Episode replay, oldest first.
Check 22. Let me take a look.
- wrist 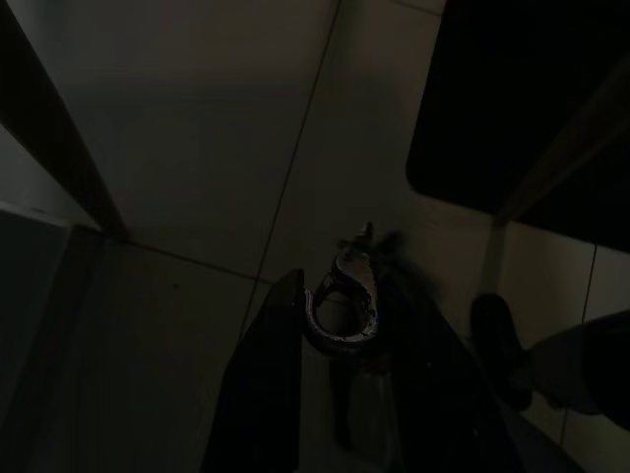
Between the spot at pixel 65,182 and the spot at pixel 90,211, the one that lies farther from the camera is the spot at pixel 90,211.
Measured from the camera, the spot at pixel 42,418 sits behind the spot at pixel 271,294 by 20.5 inches.
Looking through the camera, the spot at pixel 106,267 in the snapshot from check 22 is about 25.5 inches away.
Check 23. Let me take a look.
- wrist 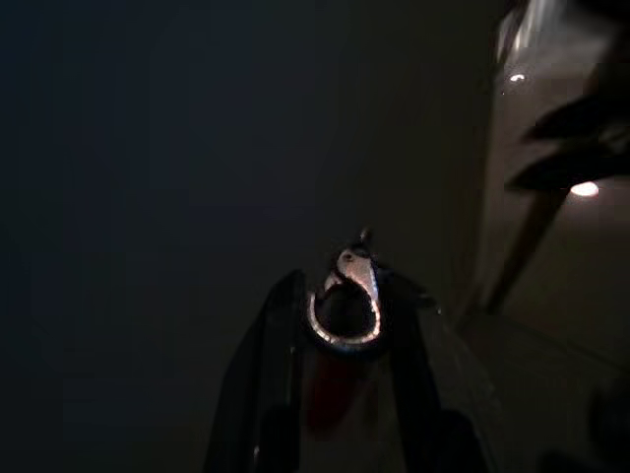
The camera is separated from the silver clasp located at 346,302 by 4.2 inches.
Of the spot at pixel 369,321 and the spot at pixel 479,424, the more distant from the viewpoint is the spot at pixel 369,321.
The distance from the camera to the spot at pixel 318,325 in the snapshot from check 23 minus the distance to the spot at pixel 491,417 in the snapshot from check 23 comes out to 1.3 inches.
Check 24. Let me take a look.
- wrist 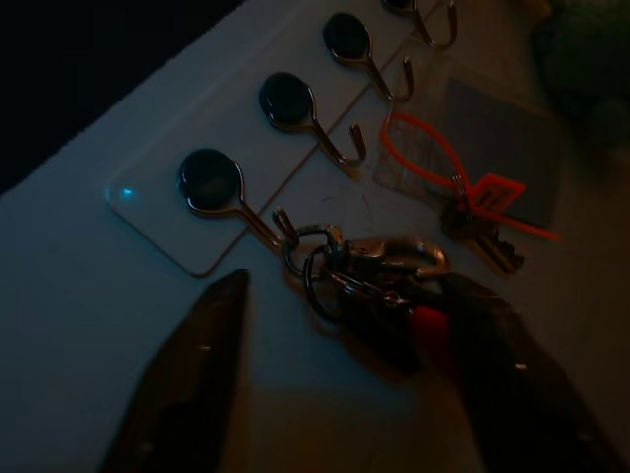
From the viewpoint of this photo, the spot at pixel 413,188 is 6.3 inches away.
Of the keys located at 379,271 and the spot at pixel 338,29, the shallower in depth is the keys located at 379,271.
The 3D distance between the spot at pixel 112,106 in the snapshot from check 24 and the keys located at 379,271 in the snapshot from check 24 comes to 3.7 inches.
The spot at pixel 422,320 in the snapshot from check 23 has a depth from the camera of 3.2 inches.
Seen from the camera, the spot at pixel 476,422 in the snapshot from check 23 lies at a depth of 2.5 inches.
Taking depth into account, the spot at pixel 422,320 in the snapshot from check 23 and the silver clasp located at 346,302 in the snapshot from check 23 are 1.2 inches apart.
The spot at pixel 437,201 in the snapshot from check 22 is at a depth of 27.8 inches.
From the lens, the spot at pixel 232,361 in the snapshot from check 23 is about 3.2 inches away.
